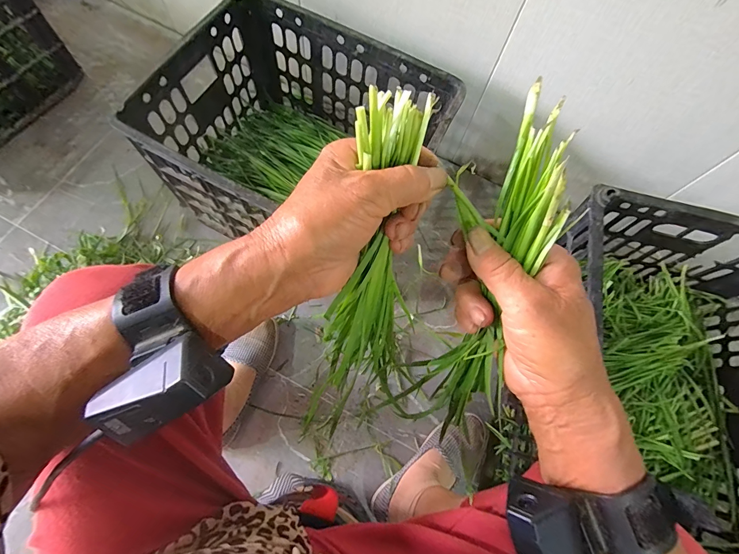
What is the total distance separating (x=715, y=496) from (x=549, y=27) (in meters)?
0.73

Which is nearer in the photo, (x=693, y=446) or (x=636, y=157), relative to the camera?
(x=693, y=446)

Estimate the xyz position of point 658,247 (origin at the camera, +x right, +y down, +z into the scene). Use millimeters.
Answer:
(478, -48, 592)

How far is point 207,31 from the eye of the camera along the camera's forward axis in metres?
0.58

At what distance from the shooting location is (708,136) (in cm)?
55.9

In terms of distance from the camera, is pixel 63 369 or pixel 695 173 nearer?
pixel 63 369

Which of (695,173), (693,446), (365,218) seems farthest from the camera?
(695,173)

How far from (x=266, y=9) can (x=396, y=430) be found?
0.78m

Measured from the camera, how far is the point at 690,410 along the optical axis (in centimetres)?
55.2

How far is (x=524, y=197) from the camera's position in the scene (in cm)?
21.5

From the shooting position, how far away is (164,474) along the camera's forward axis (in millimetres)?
299

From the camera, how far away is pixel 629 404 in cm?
55.4

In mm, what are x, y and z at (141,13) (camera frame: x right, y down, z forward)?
(-548, -635, 864)

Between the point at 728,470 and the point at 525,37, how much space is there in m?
0.71

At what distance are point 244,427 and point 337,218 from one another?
0.56 m

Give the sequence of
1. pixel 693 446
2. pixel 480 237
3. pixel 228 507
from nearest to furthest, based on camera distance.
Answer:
pixel 480 237 → pixel 228 507 → pixel 693 446

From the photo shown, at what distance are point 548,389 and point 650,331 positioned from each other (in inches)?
20.13

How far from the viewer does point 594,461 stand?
201 mm

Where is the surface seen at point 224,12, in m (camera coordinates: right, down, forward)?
(-0.242, -0.441, 0.599)

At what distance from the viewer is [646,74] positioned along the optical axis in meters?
0.53

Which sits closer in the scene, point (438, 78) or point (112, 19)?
point (438, 78)

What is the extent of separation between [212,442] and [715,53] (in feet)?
2.55

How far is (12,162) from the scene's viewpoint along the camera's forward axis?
0.75 metres
